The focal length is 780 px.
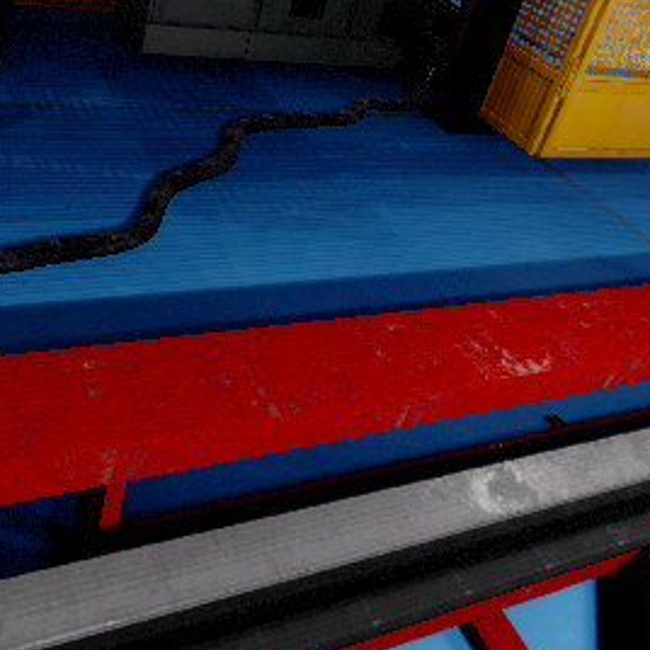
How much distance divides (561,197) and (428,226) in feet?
3.61

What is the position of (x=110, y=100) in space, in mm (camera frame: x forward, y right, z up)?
(3858, -1135, 1181)

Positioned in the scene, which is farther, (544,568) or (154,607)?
(544,568)

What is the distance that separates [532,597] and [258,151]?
95.9 inches

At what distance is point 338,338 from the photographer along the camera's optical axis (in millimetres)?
1884

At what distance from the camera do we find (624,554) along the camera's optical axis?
2298 mm

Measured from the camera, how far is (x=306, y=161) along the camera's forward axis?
3919mm

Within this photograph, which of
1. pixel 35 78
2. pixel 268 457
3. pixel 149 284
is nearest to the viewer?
pixel 268 457

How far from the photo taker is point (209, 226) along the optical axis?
3.21 metres

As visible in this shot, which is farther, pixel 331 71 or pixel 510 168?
pixel 331 71

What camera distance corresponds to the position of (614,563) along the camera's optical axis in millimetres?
2312

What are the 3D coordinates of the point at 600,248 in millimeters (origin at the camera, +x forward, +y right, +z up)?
(4031, 1364, 416)

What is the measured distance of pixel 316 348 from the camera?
183cm

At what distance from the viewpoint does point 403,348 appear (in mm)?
1927

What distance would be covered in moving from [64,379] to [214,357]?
0.33m

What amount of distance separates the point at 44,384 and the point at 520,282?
8.17 feet

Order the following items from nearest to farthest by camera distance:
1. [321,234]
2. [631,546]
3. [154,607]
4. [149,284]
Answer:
[154,607] < [631,546] < [149,284] < [321,234]

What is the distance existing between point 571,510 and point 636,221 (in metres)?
2.68

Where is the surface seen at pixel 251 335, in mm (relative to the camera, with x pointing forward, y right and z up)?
(1800, -175, -13)

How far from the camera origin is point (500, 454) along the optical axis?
2637mm

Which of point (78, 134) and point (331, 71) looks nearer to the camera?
point (78, 134)

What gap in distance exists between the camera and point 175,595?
1542mm

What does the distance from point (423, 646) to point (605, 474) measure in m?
0.62
